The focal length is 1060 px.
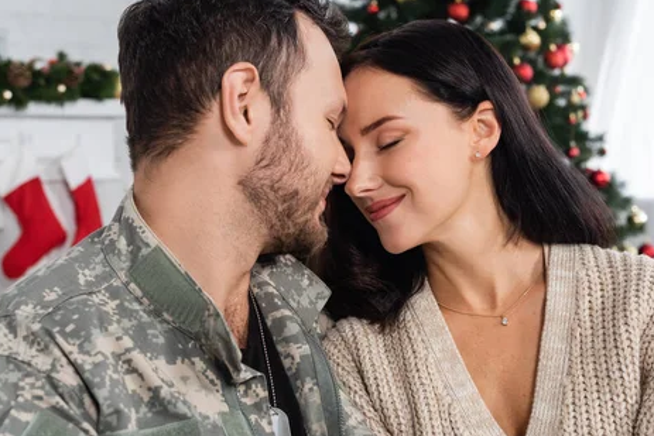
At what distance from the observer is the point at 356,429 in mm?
1643

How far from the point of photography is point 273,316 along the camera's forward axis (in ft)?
5.57

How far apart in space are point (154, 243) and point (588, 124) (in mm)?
3386

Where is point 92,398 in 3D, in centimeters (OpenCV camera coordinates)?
(-28, 22, 130)

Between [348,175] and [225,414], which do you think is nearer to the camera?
[225,414]

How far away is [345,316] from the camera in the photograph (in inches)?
75.9

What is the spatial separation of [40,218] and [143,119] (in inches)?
76.6

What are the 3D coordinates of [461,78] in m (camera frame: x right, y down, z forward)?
(0.23, -0.24, 1.83)

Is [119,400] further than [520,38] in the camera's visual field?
No

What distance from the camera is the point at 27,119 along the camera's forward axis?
3.41m

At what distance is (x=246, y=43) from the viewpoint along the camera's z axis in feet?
5.01

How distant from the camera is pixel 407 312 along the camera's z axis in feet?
6.26

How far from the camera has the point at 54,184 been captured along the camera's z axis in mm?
3478

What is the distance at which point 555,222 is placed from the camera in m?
1.90

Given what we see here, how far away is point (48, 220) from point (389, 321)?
180 centimetres

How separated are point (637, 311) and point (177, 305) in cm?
78

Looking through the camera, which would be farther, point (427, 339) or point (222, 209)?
point (427, 339)

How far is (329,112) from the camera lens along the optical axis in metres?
1.61

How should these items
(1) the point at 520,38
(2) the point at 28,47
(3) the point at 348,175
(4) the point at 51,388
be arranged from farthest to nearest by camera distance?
(2) the point at 28,47, (1) the point at 520,38, (3) the point at 348,175, (4) the point at 51,388

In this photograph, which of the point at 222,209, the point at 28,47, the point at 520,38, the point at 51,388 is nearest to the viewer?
the point at 51,388

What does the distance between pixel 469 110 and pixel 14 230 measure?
6.70ft

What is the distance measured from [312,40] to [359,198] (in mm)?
326

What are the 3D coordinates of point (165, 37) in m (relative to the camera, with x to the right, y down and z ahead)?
(-0.23, -0.26, 1.54)
